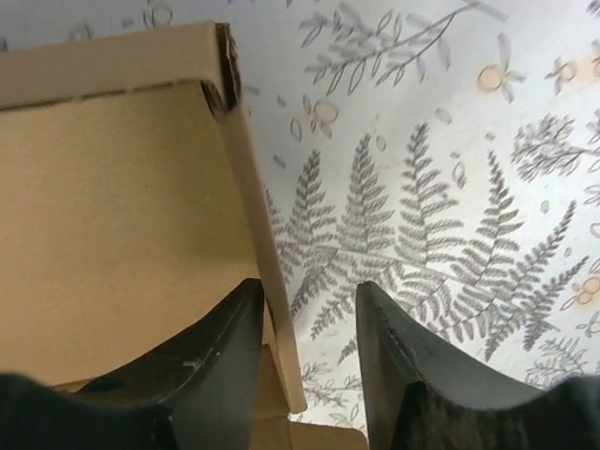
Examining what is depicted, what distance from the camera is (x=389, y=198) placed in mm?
181

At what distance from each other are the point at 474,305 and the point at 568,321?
48 mm

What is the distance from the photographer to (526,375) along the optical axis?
0.231m

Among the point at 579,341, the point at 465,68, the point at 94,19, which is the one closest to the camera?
the point at 94,19

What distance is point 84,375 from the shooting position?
0.197m

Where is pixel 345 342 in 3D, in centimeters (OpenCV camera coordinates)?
(1.9, 4.8, 20.7)

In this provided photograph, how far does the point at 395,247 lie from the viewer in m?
0.191

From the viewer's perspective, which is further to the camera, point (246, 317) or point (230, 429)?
point (246, 317)

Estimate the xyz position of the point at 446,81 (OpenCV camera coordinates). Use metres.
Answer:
(0.048, -0.047, 0.165)

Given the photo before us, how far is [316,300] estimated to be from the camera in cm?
19.7

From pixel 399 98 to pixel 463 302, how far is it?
0.090m

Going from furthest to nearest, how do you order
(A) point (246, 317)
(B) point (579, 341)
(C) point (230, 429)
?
(B) point (579, 341)
(A) point (246, 317)
(C) point (230, 429)

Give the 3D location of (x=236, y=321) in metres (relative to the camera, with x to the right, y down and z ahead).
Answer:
(-0.014, 0.021, 0.109)

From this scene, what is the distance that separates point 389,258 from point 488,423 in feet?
0.490

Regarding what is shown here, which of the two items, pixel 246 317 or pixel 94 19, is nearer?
pixel 246 317

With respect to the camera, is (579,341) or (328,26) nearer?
(328,26)

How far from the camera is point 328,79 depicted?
0.525ft

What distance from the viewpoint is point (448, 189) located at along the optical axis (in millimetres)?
183

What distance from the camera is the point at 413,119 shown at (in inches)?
6.67

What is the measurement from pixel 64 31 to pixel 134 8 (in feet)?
0.069

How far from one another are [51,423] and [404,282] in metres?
0.170

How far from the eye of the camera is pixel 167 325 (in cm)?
18.8

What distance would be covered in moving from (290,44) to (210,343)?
0.320 feet
